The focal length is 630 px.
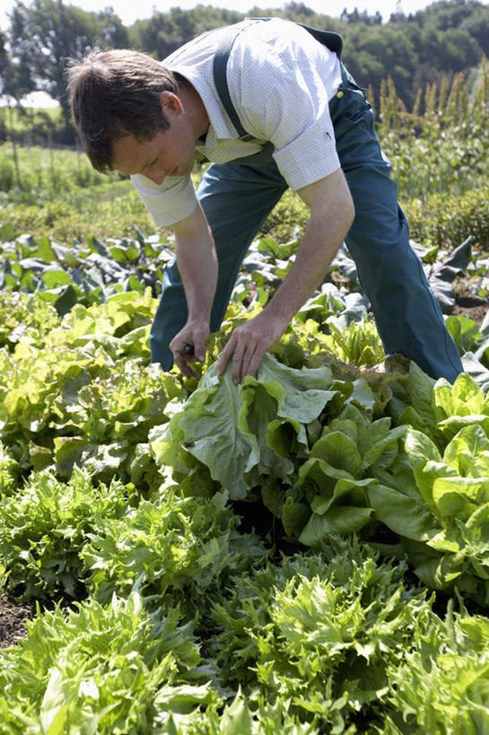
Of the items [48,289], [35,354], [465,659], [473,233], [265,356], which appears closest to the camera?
[465,659]

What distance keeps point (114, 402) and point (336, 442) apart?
3.41ft

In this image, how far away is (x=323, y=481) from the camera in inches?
87.0

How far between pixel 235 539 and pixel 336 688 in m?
0.73

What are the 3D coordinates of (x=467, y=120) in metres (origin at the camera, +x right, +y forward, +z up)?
(3.54, 10.03, 3.91)

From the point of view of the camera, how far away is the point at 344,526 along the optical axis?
2.05 meters

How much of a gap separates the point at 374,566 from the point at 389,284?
1.43 metres

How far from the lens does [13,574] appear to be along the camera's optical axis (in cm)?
235

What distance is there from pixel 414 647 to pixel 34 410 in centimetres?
205

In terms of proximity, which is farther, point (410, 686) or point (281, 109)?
point (281, 109)

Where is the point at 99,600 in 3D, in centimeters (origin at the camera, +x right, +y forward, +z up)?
(-46, 202, -74)

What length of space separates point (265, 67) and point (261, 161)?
76 centimetres

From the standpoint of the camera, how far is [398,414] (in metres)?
2.43

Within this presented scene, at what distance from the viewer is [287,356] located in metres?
2.54

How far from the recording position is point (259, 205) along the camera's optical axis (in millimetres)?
3326

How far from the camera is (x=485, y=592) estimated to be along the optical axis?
1913mm

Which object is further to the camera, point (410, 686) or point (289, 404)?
point (289, 404)

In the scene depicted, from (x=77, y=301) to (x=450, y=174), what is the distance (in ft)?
20.7

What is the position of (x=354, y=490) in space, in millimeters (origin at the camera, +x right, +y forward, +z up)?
(366, 2104, -408)

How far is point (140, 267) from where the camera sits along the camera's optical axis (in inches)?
222

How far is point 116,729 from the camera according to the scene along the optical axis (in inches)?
52.7

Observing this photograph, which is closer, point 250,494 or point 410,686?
point 410,686

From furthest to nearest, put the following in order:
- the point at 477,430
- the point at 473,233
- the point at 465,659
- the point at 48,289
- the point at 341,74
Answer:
the point at 473,233, the point at 48,289, the point at 341,74, the point at 477,430, the point at 465,659
